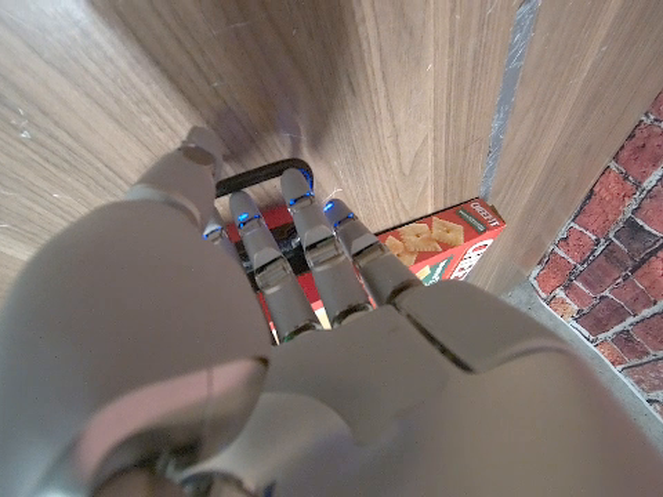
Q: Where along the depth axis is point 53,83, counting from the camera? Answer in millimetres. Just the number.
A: 129
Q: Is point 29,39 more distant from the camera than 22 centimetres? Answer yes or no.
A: No.
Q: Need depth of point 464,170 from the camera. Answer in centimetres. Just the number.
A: 35.4
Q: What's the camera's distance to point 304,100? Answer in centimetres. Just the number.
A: 19.5
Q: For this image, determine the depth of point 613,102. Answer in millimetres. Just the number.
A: 417
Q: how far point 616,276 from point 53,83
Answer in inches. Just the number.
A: 37.6
